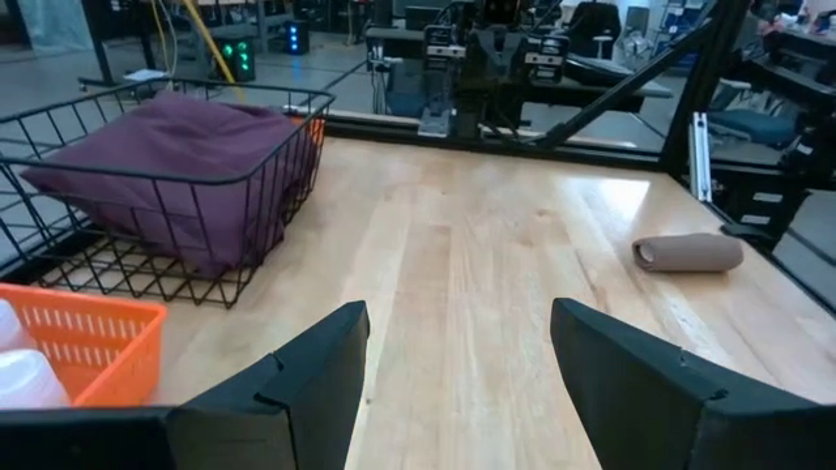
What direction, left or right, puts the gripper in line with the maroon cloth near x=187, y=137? Left, no doubt.
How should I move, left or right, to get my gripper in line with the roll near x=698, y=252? It's right for the roll near x=698, y=252.
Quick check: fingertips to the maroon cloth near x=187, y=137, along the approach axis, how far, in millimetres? Around 333 mm to go.
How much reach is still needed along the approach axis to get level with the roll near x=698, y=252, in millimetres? About 311 mm, forward only.
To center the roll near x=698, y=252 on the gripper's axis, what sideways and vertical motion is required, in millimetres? Shift 277 mm to the right and 107 mm down.
